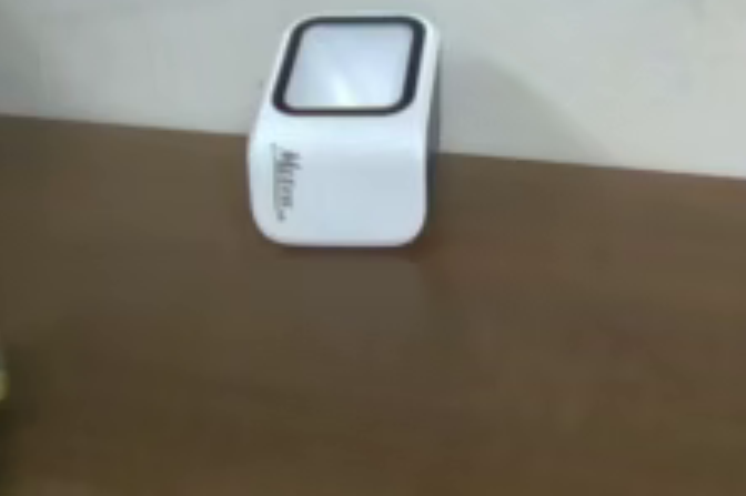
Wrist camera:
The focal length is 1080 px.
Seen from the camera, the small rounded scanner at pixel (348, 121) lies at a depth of 54 centimetres.
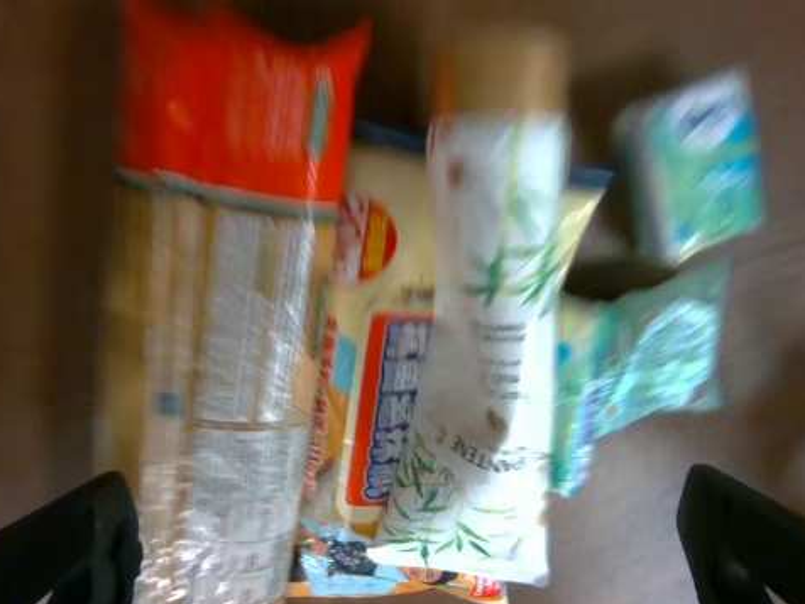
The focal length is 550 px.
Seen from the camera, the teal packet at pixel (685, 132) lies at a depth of 23 centimetres.
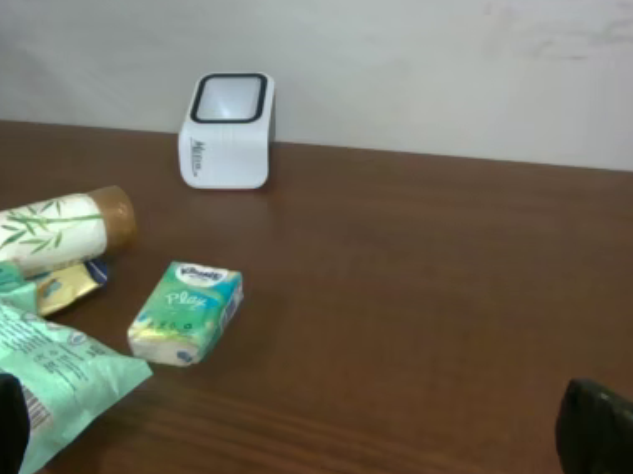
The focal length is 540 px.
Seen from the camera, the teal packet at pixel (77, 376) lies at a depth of 29 centimetres.
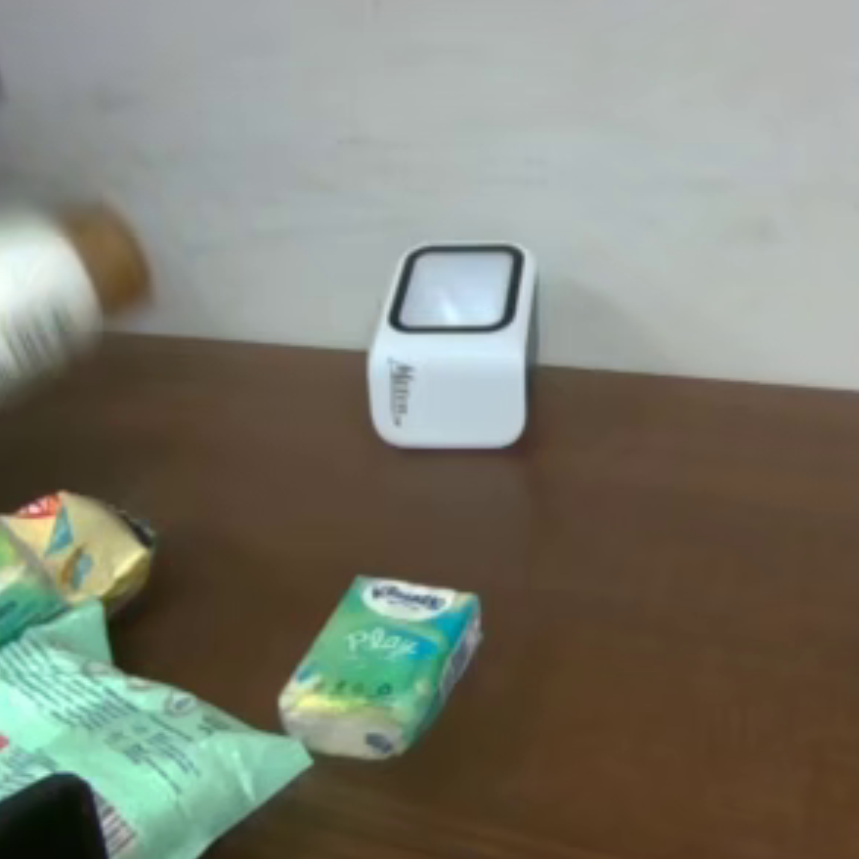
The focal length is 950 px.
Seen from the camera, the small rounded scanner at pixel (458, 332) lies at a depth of 54 centimetres.
